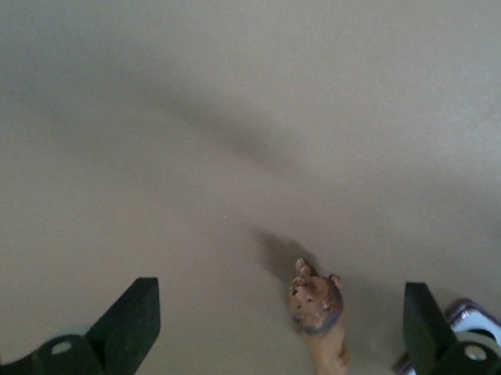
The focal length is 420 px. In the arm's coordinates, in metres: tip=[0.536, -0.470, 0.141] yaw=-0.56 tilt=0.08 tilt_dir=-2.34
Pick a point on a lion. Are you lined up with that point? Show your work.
Lion: at (319, 317)
Going straight down, the gripper lands at: (298, 200)
Offset right in the image ≈ 0.015 m
Offset up in the image ≈ -0.061 m
Image right, in the arm's axes = (cos(yaw), sin(yaw)) = (cos(-0.56), sin(-0.56)) = (0.847, -0.531)
Image up, in the arm's axes = (-sin(yaw), cos(yaw)) = (0.531, 0.847)
Move = offset right × image right + offset up × image up = 0.015 × (0.847, -0.531) + (-0.061) × (0.531, 0.847) = (-0.020, -0.060) m
New position = tip + move = (0.536, -0.470) + (-0.020, -0.060) = (0.516, -0.530) m
Length of the move = √((-0.020)² + (-0.060)²) = 0.063 m
Lined up (within 0.02 m)? 0.063 ≥ 0.02, so no
